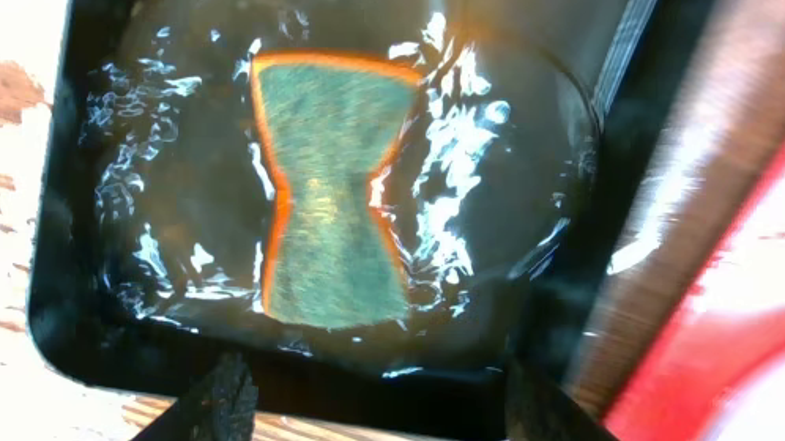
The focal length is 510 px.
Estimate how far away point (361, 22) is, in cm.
17.9
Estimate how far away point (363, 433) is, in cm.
23.2
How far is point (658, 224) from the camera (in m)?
0.222
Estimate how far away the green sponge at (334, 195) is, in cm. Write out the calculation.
True span ≈ 9.3 cm
Opposite edges: (334, 55), (334, 328)
Span in pixels = 328 - 55 = 273 px
Distance = focal length · true span / span in pixels = 510 · 9.3 / 273 = 17.4 cm
